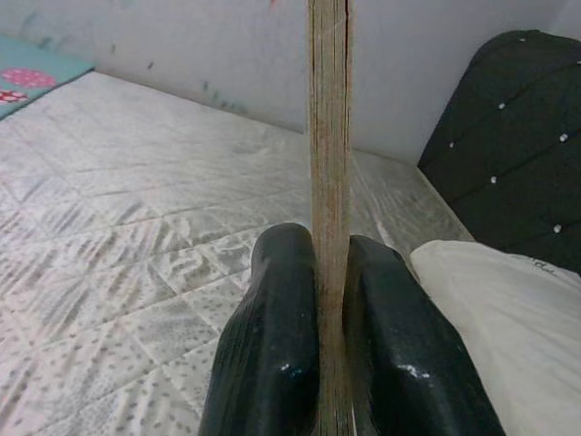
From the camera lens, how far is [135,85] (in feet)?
4.142

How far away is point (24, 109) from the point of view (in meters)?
0.919

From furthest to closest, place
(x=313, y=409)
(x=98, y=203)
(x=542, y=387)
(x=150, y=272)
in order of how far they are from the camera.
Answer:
(x=98, y=203) → (x=150, y=272) → (x=542, y=387) → (x=313, y=409)

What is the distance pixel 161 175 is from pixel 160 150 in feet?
0.410

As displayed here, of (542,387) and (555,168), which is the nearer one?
(542,387)

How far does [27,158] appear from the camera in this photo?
0.766 meters

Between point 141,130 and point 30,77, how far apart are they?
332 mm

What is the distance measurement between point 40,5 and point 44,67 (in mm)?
207

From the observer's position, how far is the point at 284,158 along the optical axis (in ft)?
3.821

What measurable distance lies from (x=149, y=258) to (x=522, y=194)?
0.890 meters

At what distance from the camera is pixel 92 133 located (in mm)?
925

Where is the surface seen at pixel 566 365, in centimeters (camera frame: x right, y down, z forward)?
(37.5, 20.1, 53.1)

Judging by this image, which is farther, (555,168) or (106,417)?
(555,168)

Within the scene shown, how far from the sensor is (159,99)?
1234 mm

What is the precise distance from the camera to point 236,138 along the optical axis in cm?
117.2

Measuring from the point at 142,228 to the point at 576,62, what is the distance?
1.049 m

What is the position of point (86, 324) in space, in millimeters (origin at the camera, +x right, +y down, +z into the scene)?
(-257, 135, 506)

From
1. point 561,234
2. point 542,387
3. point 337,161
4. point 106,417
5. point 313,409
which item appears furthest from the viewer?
point 561,234

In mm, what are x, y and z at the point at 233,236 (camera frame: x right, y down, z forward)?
(-108, 36, 764)

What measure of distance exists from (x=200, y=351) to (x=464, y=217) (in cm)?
92.6

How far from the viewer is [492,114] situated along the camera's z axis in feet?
3.794

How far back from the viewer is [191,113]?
1.221 m

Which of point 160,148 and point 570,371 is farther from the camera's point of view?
point 160,148
